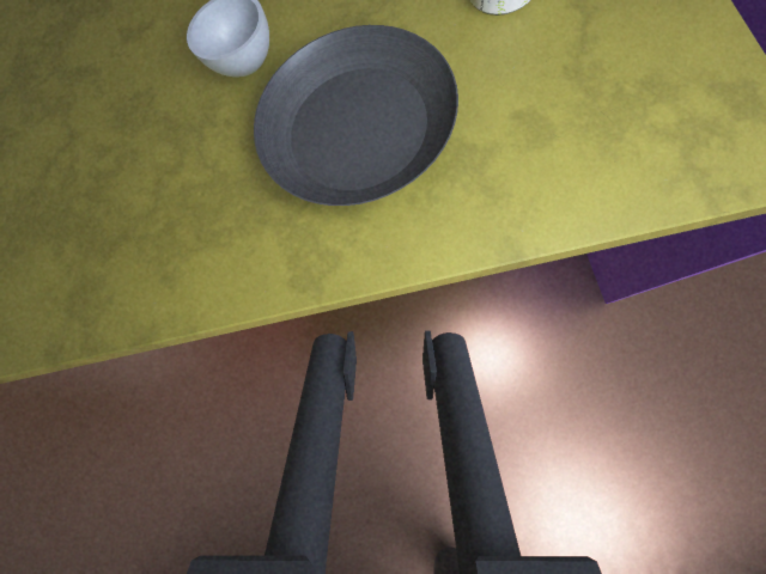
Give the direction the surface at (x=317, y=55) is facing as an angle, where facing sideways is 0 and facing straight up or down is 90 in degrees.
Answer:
approximately 48°
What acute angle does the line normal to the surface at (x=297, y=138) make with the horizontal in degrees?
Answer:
approximately 89°
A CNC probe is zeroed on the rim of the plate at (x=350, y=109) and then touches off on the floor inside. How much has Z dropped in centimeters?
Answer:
approximately 2.5 cm
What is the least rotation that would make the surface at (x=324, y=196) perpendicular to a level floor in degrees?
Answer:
approximately 49°
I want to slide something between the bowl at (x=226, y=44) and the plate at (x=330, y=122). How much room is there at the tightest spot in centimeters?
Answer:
approximately 3.1 cm
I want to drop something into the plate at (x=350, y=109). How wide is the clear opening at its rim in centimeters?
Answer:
approximately 20.9 cm
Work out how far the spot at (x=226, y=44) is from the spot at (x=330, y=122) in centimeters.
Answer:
approximately 18.2 cm
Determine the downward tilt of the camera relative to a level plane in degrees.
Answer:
approximately 74°
